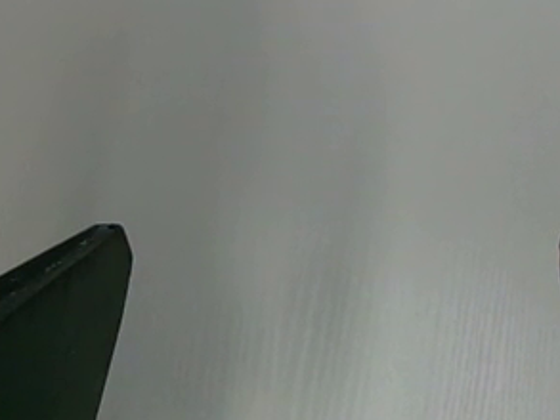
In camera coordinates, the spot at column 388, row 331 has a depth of 374 millimetres.
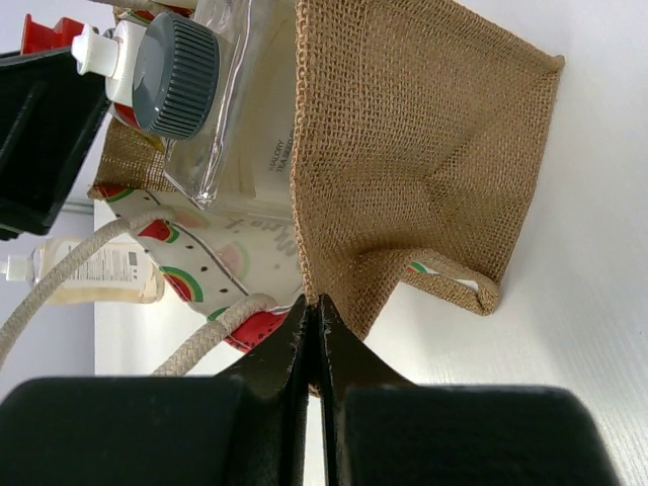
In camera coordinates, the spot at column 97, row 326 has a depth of 804 millimetres.
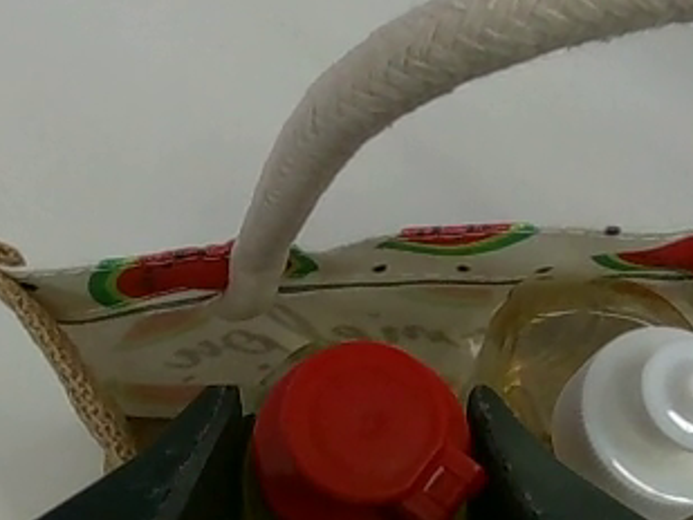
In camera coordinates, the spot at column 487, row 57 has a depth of 97 millimetres.
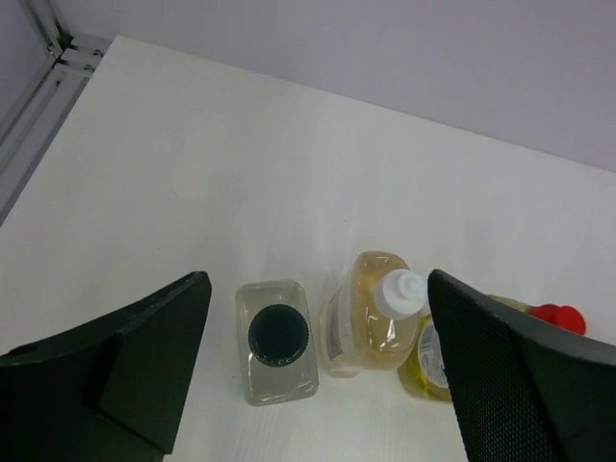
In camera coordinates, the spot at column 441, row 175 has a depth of 514 millimetres.
